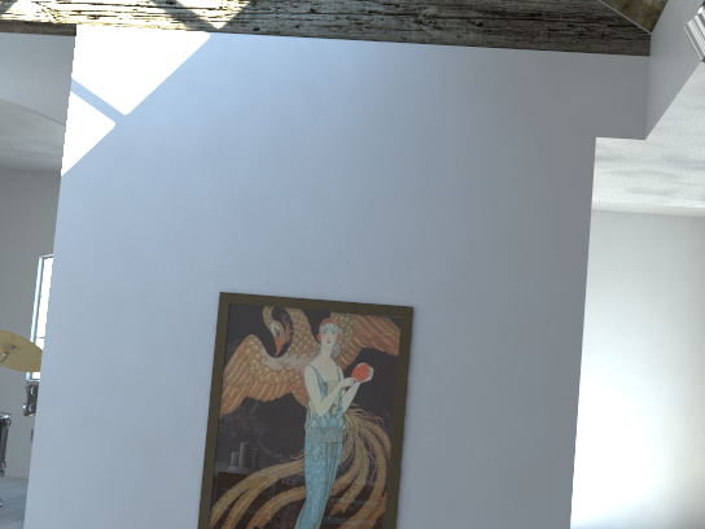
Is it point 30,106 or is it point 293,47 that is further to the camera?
point 30,106

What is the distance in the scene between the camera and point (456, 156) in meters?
4.32

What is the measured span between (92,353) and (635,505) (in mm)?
7151

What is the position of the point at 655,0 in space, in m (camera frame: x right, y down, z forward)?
(1.05, -0.92, 3.98)

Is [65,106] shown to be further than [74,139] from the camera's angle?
Yes

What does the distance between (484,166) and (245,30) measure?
107cm

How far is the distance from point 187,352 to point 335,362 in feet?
1.86

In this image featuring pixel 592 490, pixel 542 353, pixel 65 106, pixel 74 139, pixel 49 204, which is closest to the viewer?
pixel 542 353

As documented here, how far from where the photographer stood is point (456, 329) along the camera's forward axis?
4.26 metres

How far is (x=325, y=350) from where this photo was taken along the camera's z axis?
4.30m

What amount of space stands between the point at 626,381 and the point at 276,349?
266 inches

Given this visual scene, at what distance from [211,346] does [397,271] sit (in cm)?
76

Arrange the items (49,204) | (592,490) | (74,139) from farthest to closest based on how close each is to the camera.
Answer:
1. (49,204)
2. (592,490)
3. (74,139)

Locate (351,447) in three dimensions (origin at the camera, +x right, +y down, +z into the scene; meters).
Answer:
(0.00, 0.68, 4.26)

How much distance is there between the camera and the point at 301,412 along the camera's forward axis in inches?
169

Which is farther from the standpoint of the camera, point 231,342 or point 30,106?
point 30,106

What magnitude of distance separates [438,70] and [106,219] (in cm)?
140

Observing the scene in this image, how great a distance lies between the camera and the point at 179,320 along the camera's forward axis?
14.4 ft

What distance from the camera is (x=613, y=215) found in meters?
10.6

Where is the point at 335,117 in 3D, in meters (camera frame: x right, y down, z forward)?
(-0.07, -0.56, 4.39)

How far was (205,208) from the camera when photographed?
4408 millimetres

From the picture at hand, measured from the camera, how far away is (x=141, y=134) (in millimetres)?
4464

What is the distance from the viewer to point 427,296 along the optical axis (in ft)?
14.1
